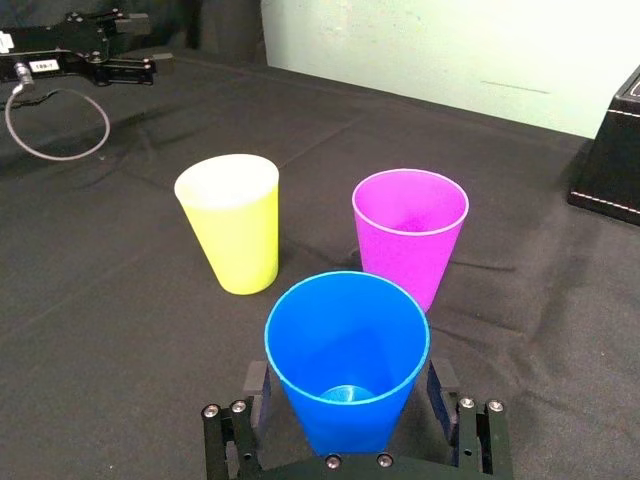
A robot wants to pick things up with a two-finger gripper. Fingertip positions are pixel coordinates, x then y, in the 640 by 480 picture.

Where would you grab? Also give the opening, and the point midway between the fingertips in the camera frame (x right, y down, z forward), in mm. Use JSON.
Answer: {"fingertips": [[170, 231], [298, 205]], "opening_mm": 85, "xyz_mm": [-58, -19, 261]}

